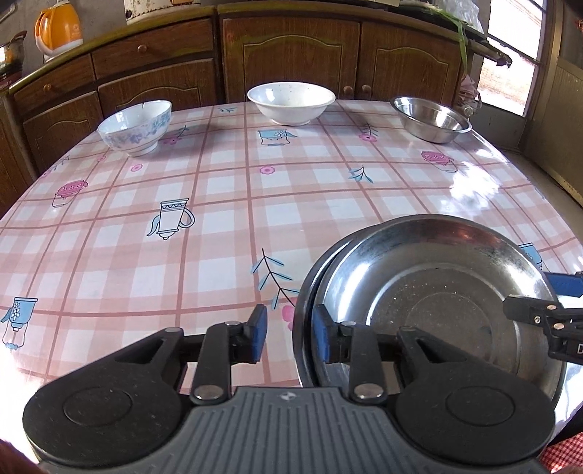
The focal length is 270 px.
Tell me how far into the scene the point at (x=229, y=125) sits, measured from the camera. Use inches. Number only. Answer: 17.3
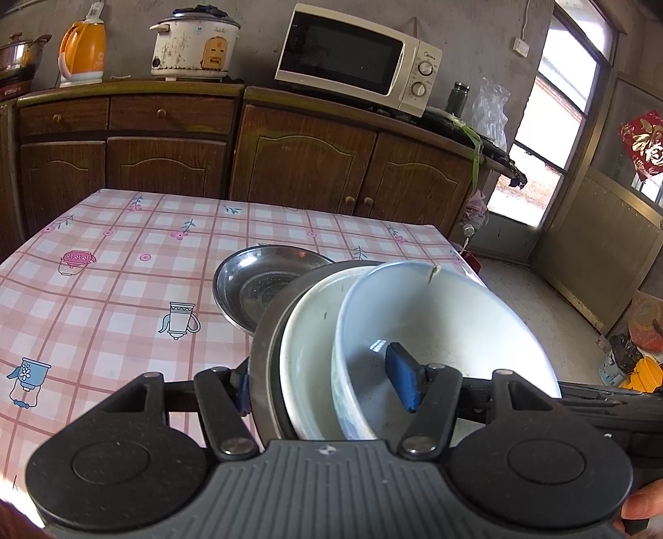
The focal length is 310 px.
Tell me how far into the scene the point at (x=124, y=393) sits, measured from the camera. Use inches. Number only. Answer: 2.9
